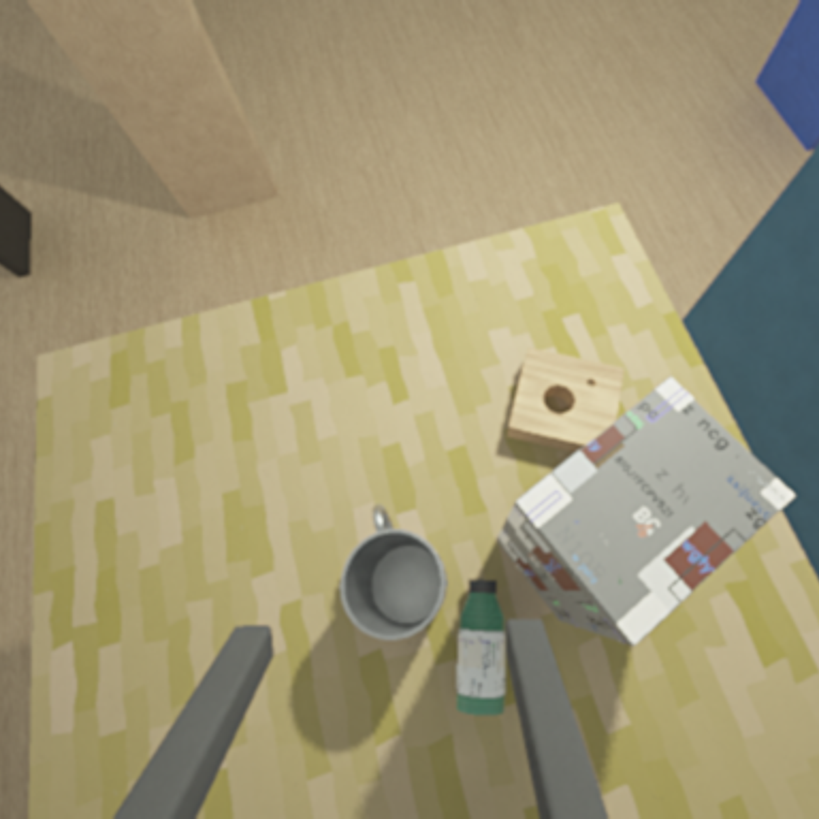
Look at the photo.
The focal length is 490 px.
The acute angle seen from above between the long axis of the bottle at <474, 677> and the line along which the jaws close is 86 degrees.
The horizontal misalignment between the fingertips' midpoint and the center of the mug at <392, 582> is 1.9 inches.
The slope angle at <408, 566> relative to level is 0 degrees.
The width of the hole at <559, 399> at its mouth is 1.5 inches.
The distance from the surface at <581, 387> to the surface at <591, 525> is 11.3 inches.
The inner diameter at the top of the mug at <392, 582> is 3.3 inches.
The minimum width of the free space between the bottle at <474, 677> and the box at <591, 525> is 1.1 inches.
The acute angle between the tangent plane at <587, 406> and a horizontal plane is 1 degree.
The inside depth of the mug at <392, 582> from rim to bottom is 4.4 inches.
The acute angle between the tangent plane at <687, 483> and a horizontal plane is 0 degrees.
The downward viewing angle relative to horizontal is 68 degrees.
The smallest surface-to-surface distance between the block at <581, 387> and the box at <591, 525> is 0.4 inches.
